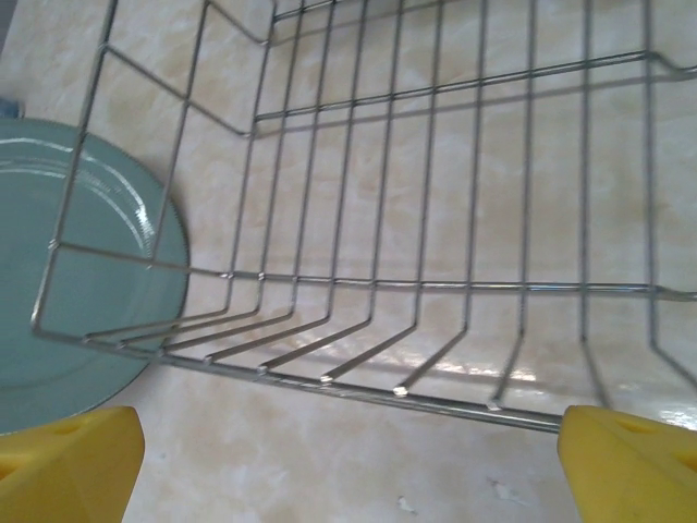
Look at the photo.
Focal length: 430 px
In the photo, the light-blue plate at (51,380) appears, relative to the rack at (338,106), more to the left.
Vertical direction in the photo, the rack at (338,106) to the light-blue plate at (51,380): down.
